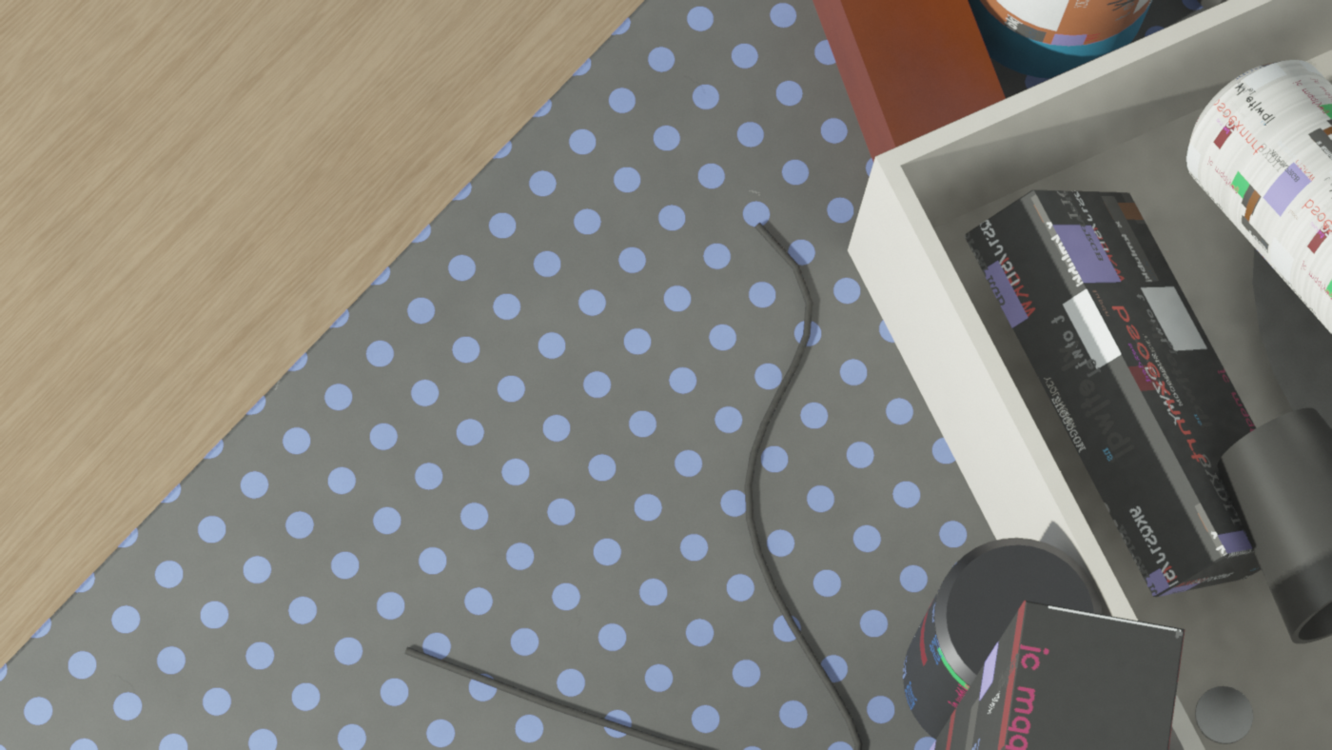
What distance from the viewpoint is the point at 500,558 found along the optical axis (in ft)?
4.991

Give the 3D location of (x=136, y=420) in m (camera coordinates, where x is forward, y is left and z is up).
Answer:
(2.458, 0.361, -0.031)

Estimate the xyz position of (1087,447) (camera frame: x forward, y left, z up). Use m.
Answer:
(1.463, -0.171, -0.030)

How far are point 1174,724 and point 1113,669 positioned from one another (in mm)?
193

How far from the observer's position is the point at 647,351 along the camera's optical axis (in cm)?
155.0

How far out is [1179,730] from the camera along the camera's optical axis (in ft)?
4.565

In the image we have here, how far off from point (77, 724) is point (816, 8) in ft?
1.472

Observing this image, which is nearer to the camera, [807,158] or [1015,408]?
[1015,408]

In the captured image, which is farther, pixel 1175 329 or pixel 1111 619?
pixel 1175 329

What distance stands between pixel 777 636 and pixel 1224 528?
0.198m

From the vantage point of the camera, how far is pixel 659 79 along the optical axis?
1.585m

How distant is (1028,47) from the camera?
5.132 ft

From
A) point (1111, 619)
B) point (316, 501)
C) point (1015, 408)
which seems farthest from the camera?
point (316, 501)

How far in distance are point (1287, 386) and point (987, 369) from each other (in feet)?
0.570

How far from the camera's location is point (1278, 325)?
1544mm

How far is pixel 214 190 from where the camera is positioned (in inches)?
98.69

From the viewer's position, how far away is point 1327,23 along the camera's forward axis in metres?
1.554
